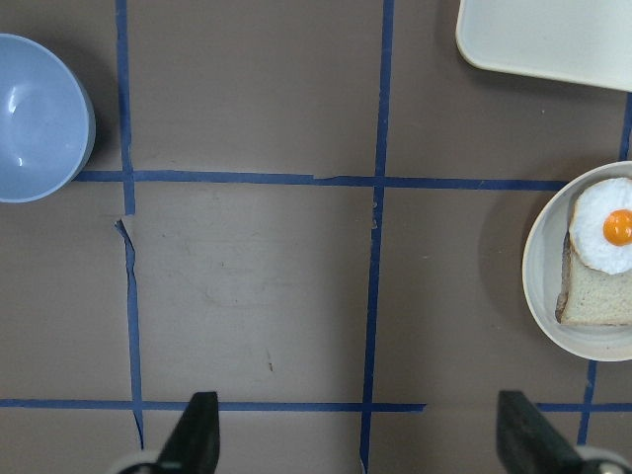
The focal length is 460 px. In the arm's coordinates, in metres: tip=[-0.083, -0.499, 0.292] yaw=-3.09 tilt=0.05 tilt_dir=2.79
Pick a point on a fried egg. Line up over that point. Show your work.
Fried egg: pixel (599, 229)
Going straight down, the gripper lands at: (320, 257)
Error right in the image ≈ 0.264 m
Error up in the image ≈ 0.024 m
Image right, in the arm's axes = (cos(yaw), sin(yaw)) = (cos(-3.09), sin(-3.09)) = (-0.999, -0.052)
Image up, in the arm's axes = (-sin(yaw), cos(yaw)) = (0.052, -0.999)
Move = error right · image right + error up · image up = 0.264 · (-0.999, -0.052) + 0.024 · (0.052, -0.999) = (-0.262, -0.038) m
New position = tip + move = (-0.083, -0.499) + (-0.262, -0.038) = (-0.345, -0.537) m
Length of the move = √((-0.262)² + (-0.038)²) = 0.265 m
Lined up already (within 0.02 m)? 0.265 ≥ 0.02, so no
